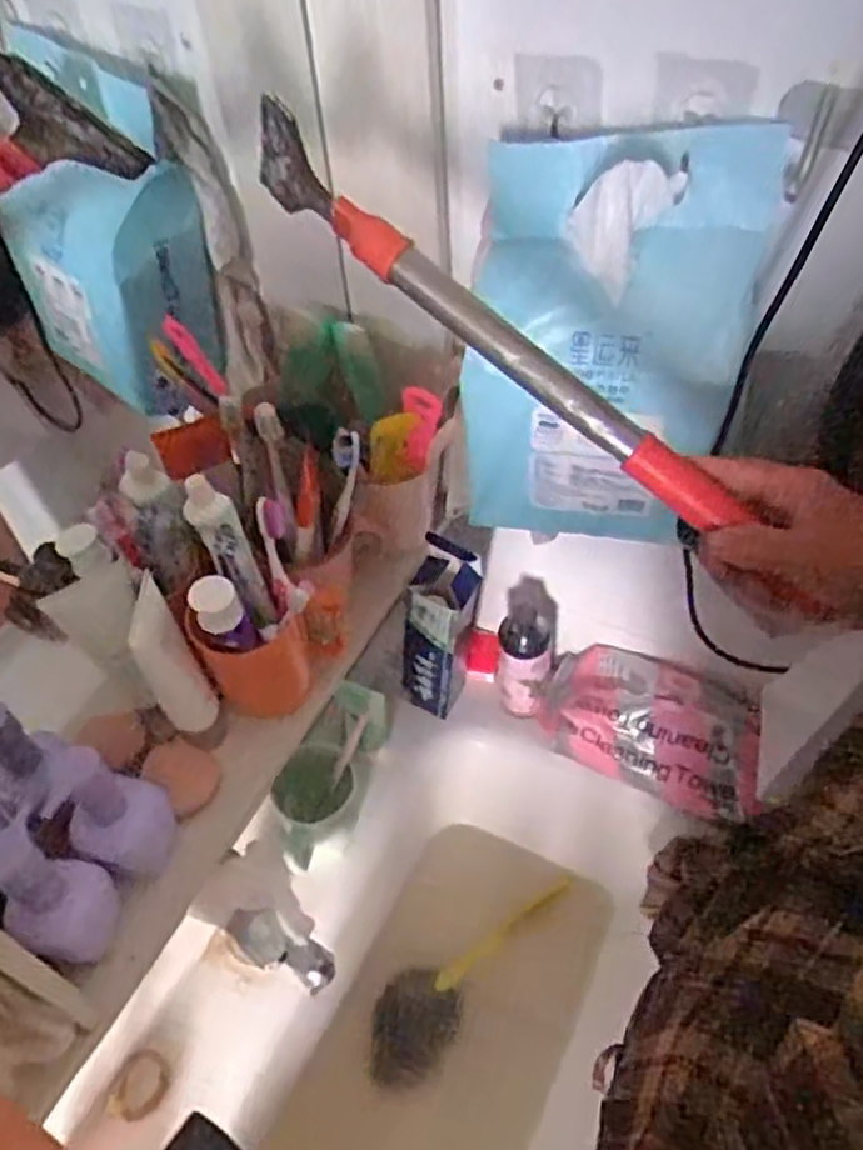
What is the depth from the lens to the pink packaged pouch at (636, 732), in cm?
89.6
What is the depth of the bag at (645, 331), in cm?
56.4
